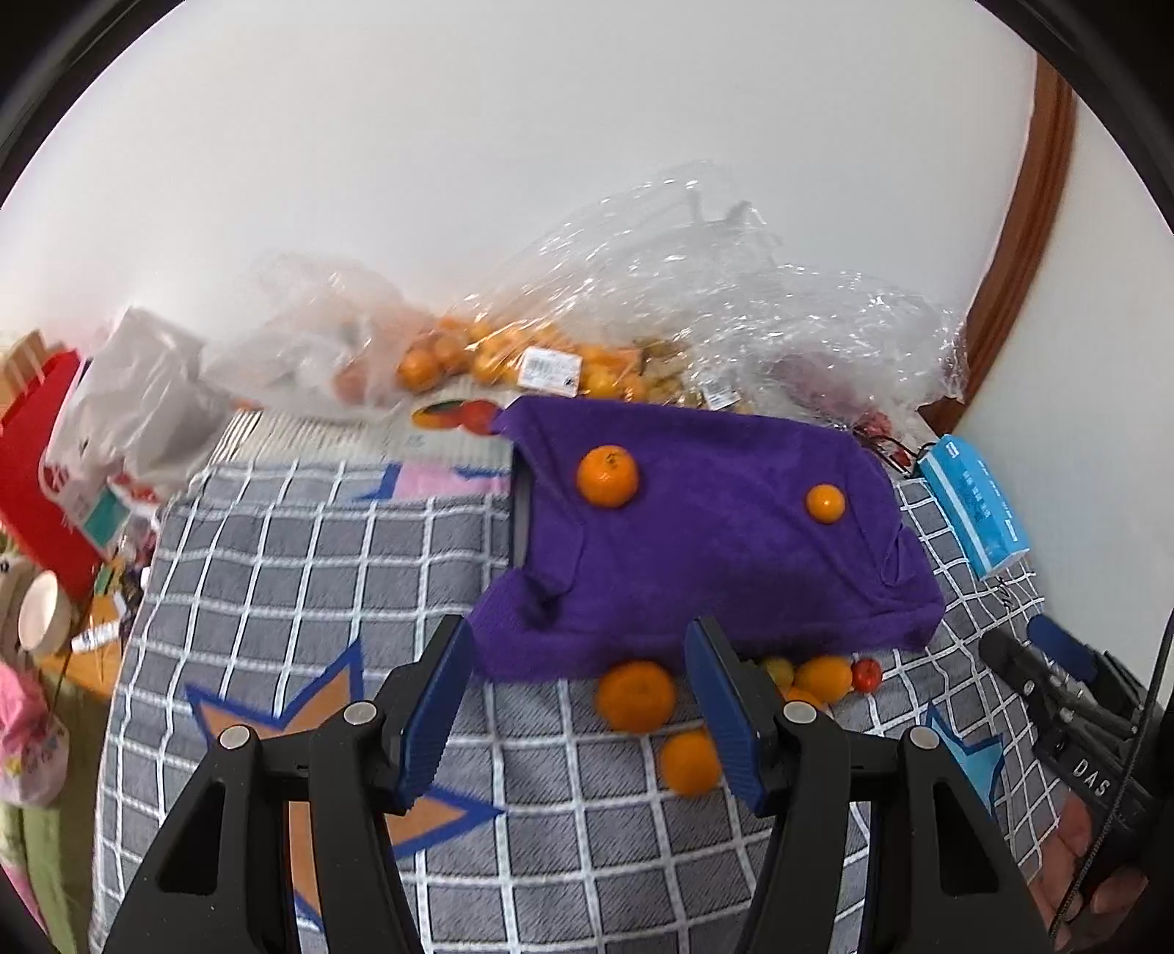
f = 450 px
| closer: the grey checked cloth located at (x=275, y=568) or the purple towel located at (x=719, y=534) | The grey checked cloth |
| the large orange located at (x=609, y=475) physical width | 4.3 centimeters |
